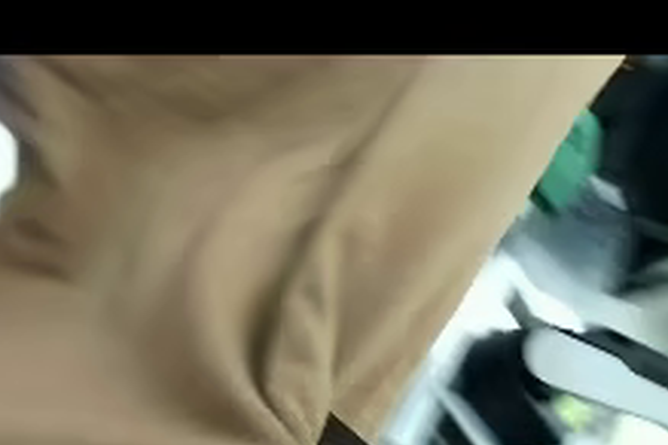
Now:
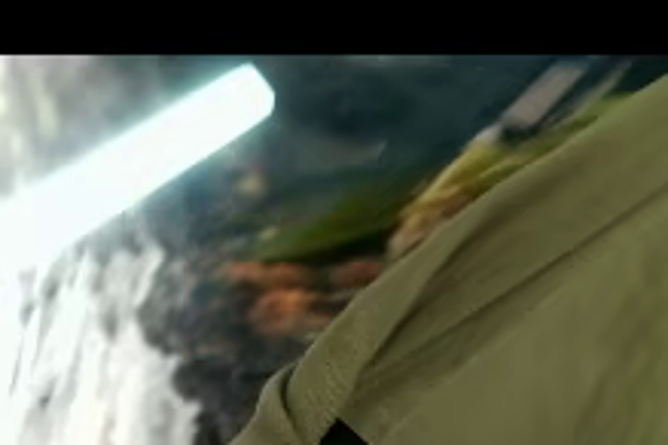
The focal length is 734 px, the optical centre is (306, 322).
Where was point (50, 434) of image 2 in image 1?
out of view
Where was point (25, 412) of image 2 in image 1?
out of view
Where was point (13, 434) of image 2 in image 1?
out of view
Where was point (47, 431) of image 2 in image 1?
out of view
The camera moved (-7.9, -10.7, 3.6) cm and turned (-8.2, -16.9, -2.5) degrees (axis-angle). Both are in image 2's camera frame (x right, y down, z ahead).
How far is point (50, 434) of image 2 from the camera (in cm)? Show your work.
Same point in image 1: out of view, so can't triangulate
Depth by eye ≈ 42.8 cm
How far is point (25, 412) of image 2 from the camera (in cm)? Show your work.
Same point in image 1: out of view, so can't triangulate
Depth by eye ≈ 42.5 cm
